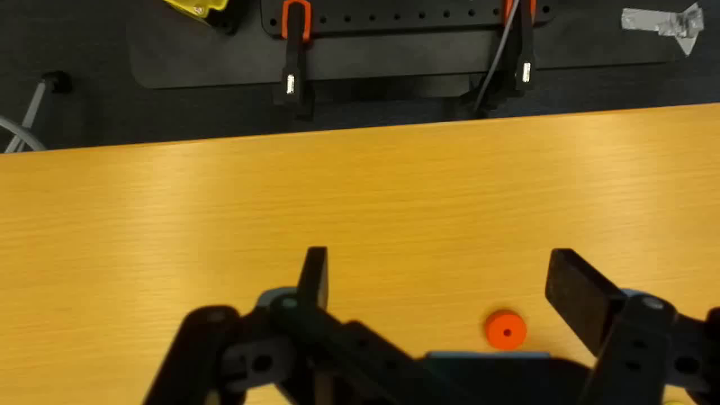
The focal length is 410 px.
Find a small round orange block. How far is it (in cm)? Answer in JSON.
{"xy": [506, 328], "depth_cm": 37.9}
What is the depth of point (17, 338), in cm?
39.5
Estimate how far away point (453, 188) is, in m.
0.368
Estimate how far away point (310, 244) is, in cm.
37.8
